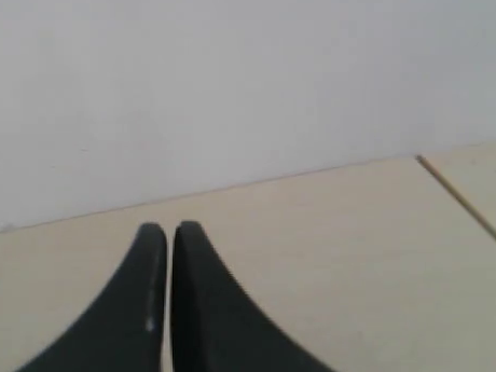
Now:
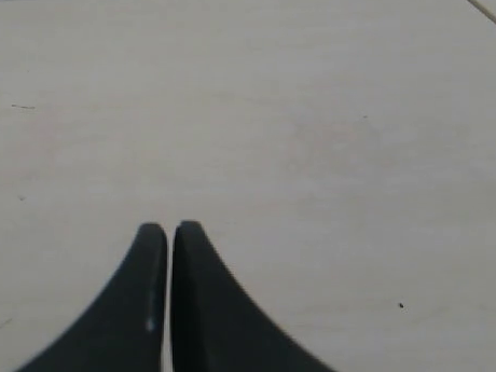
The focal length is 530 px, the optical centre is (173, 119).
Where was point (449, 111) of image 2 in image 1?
[435, 319]
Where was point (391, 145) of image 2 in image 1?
[391, 364]
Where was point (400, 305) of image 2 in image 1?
out of view
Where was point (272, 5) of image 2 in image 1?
[273, 206]
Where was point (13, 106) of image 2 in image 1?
hidden
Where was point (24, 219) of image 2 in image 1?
out of view
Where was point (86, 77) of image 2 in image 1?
hidden
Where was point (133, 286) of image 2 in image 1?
on the gripper
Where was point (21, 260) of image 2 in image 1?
out of view
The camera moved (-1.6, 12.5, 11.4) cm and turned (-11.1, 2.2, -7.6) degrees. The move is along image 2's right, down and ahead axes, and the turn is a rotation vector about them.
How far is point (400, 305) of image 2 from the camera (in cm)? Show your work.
Match in image 1: out of view, so can't triangulate
Depth ≈ 29.7 cm
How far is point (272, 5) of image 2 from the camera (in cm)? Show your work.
Match in image 1: (273, 206)
Lens distortion: small
Corrected for the turn = (273, 206) rotated by (11.1, -2.2, 7.6) degrees = (245, 113)
Disparity in y = 113 - 5 = 108 px
Pixels from centre = 113 - 119 = -6 px
Depth = (focal length × move down - pixels from centre × move ahead) / disparity = (530 × 12.5 - (-6) × 11.4) / 108 = (6625 - (-68.4)) / 108 = 6693.4 / 108 = 62.0 cm
